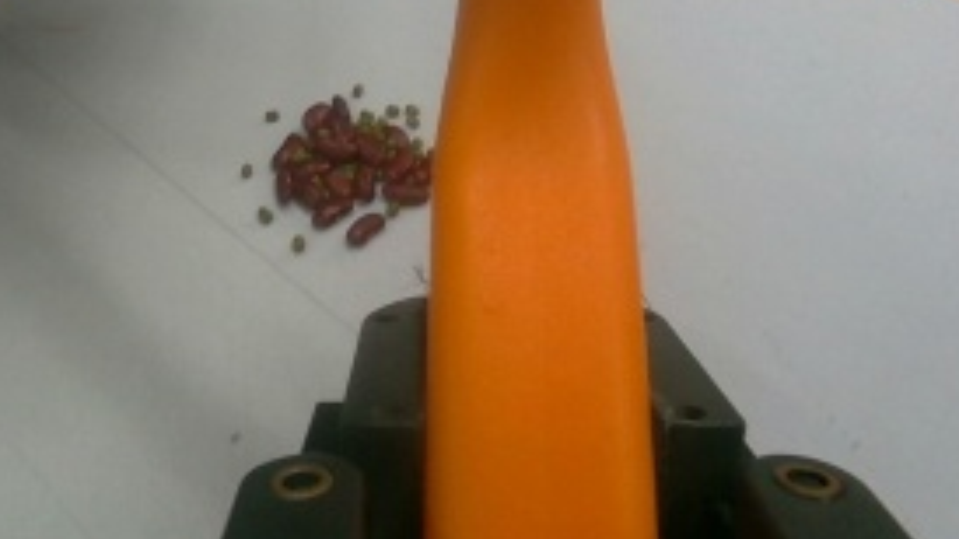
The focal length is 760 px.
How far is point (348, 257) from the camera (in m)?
0.25
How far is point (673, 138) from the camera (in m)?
0.28
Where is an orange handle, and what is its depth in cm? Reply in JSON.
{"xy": [540, 502], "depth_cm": 7.3}
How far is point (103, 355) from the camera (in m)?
0.23
